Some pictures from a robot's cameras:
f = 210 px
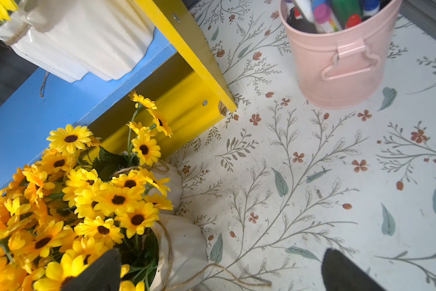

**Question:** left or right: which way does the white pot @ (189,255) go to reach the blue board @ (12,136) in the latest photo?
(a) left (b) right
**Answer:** (a) left

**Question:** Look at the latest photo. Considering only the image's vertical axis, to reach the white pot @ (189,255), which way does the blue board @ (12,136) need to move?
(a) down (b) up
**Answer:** (a) down

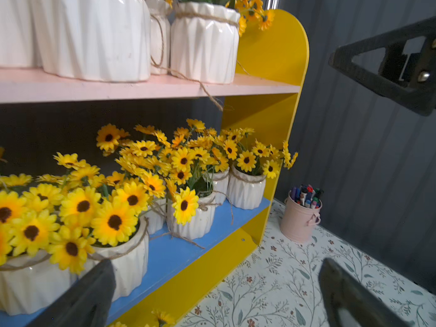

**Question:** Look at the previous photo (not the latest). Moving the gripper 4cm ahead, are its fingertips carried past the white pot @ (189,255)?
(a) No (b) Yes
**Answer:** (a) No

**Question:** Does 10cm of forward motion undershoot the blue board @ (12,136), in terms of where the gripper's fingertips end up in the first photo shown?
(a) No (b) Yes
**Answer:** (b) Yes

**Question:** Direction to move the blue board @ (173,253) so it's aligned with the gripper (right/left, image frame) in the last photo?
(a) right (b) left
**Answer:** (a) right

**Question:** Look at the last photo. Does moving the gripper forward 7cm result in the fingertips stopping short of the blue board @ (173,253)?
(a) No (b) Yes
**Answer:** (b) Yes

